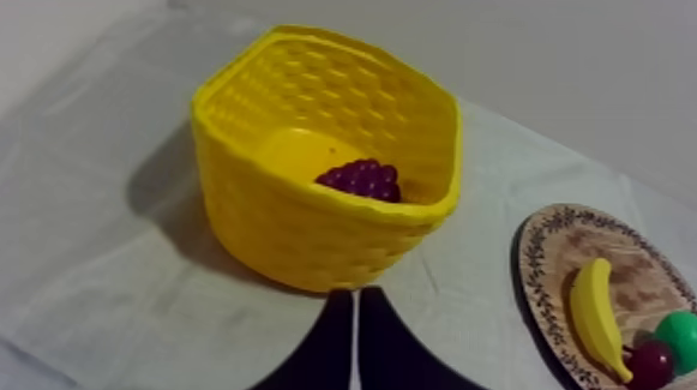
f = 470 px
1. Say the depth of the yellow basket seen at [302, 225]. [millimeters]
282 millimeters
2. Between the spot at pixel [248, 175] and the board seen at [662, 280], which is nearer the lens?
the spot at pixel [248, 175]
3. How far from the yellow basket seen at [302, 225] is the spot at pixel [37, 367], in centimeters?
19.9 centimeters
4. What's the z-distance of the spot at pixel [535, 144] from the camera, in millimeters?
653 millimeters
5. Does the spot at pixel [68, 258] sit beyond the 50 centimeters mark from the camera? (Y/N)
N
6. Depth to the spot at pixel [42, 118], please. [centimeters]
39.0 centimeters
